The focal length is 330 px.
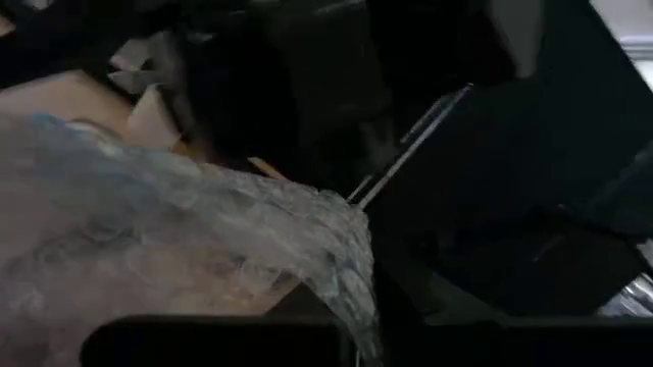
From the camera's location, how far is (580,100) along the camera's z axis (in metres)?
1.248

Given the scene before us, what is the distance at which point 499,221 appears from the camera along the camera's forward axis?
53.43 inches

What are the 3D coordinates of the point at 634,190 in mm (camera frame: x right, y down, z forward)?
(1283, 14, 1375)

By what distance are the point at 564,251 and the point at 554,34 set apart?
909 millimetres

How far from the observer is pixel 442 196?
1.297 m

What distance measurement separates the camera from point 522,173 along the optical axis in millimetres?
1311

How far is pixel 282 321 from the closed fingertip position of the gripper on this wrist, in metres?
0.077

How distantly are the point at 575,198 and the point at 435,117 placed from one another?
72.3 centimetres

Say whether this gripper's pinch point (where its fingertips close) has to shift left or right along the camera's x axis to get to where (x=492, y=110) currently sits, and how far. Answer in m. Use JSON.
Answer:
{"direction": "right", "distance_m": 0.597}

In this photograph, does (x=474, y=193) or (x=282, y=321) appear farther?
(x=474, y=193)

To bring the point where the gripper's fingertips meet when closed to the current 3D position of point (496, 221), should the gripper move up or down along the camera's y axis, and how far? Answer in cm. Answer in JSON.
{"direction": "down", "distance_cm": 12.6}

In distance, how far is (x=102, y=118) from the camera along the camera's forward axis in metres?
0.475

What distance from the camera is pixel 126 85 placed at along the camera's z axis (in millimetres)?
563

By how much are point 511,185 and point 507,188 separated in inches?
0.78

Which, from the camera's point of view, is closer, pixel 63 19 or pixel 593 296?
pixel 63 19

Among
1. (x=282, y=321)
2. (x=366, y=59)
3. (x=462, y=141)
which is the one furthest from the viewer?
(x=462, y=141)

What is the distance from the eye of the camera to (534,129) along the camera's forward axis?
1.262 m

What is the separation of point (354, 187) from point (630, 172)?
3.794 ft

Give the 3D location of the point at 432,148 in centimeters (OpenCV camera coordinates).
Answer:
(38.4, -14.3, 123.3)

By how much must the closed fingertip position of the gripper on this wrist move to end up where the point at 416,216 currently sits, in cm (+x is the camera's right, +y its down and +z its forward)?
(33.7, 10.0, 120.0)

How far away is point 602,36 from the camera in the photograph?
3.885 ft

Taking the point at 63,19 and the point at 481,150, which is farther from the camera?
the point at 481,150

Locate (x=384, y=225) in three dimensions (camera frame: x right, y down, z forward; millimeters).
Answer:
(217, 154, 1303)

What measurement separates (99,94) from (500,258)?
1.501 m

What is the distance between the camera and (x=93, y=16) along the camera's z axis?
13.1cm

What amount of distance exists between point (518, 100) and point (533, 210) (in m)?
0.467

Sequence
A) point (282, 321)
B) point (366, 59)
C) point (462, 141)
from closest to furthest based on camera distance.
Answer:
point (282, 321)
point (366, 59)
point (462, 141)
